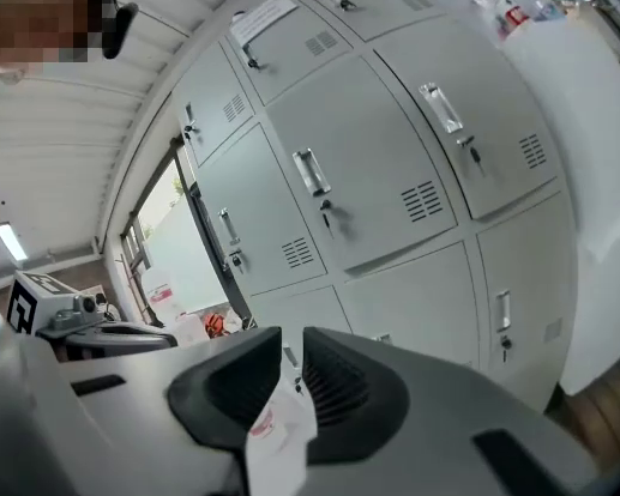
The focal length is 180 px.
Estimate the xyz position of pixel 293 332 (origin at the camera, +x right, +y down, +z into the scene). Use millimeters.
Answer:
(-45, 243, 492)

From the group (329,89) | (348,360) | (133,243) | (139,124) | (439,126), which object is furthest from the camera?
(133,243)

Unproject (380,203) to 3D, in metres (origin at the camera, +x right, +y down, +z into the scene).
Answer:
(0.140, -0.087, 0.342)

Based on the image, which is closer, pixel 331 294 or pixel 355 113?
pixel 355 113

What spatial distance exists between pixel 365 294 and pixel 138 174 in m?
2.855

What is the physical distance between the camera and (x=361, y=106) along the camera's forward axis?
312 millimetres

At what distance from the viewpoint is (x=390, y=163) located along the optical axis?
0.321 metres

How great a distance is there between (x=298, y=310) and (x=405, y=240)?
0.315 metres

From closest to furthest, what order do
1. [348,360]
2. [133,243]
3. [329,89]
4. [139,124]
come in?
1. [348,360]
2. [329,89]
3. [139,124]
4. [133,243]

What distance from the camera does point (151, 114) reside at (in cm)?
111.5

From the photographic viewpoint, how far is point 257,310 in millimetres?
523

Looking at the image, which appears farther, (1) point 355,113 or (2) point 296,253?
(2) point 296,253

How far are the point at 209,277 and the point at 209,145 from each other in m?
1.739

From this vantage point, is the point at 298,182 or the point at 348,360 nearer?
the point at 348,360

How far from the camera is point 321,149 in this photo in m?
0.357

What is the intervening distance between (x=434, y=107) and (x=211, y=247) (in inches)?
72.00

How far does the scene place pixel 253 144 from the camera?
41.6 cm

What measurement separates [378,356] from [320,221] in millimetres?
328

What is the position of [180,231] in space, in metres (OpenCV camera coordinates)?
(-1.579, -0.192, 1.886)

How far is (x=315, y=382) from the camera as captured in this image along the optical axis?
9.9cm

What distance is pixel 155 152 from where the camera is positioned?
152.5 centimetres

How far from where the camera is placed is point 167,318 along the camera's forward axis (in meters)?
1.135

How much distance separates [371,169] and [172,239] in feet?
8.327
